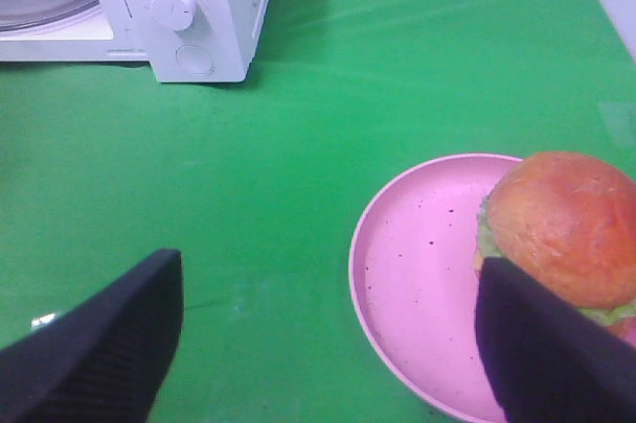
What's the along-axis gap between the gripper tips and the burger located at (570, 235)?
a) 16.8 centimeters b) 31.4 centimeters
a

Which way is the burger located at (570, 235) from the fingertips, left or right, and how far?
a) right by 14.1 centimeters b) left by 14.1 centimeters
a

